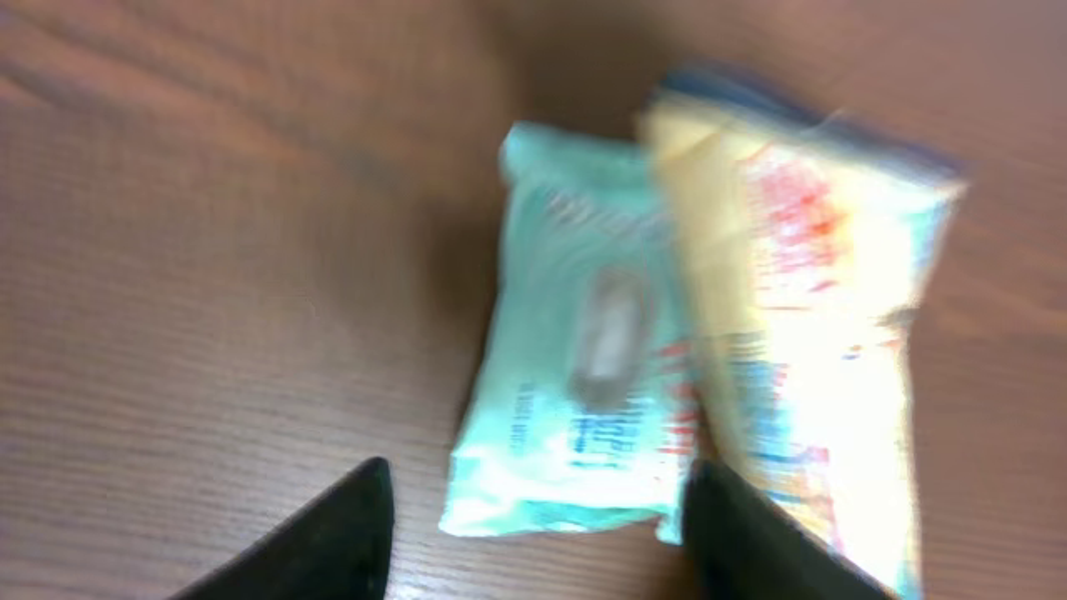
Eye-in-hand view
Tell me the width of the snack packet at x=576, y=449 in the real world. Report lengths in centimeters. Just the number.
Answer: 5.9
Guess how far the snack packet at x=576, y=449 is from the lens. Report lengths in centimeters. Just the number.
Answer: 15.8
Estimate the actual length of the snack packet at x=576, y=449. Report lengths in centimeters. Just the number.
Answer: 13.4
